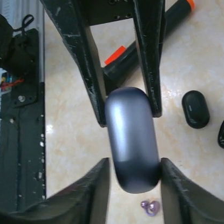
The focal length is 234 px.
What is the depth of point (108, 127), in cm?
12.6
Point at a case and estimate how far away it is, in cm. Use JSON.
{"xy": [131, 137], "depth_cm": 12.0}
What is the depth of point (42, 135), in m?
0.485
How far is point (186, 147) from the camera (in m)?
0.391
